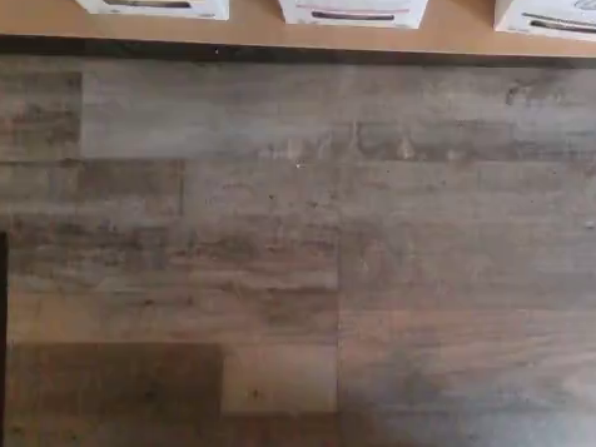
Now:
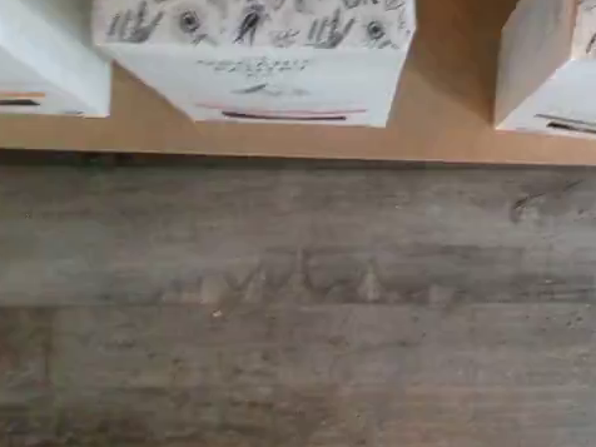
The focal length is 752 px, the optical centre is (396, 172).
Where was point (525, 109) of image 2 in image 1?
[513, 10]
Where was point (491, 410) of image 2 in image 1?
[491, 234]
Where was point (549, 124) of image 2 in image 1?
[530, 23]
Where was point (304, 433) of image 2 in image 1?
[360, 248]
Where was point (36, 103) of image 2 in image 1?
[190, 5]
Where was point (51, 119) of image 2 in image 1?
[192, 21]
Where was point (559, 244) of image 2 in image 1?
[540, 120]
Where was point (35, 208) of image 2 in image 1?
[169, 91]
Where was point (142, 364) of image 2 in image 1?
[247, 200]
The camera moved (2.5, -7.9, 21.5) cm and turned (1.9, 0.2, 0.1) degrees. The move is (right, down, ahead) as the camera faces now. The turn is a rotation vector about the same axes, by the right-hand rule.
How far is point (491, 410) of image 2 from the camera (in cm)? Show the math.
Same point in image 1: (491, 234)
Lens distortion: small
Corrected for the turn = (491, 234) rotated by (-1.9, -0.2, -0.1) degrees = (489, 259)
Shift in y = 259 - 410 = -151 px
Pixels from centre = 259 - 172 = 87 px
Depth = (focal length · move down - pixels from centre · move ahead) / shift = (752 · (-7.9) - 87 · 21.5) / (-151) = (-5940.8 - 1870.5) / (-151) = -7811.3 / (-151) = 51.7 cm
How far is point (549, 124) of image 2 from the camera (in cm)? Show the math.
Same point in image 1: (530, 23)
Lens distortion: small
Corrected for the turn = (530, 23) rotated by (-1.9, -0.2, -0.1) degrees = (526, 49)
Shift in y = 49 - 124 = -75 px
Pixels from centre = 49 - 172 = -123 px
Depth = (focal length · move down - pixels from centre · move ahead) / shift = (752 · (-7.9) - (-123) · 21.5) / (-75) = (-5940.8 - (-2644.5)) / (-75) = -3296.3 / (-75) = 44.0 cm
